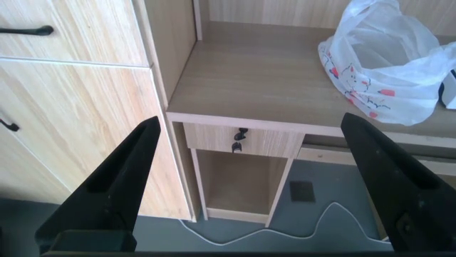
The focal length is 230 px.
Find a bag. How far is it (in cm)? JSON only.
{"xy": [387, 59], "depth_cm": 61.2}
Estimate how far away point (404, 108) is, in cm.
45.9
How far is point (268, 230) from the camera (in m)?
1.052
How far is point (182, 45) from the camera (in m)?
0.589
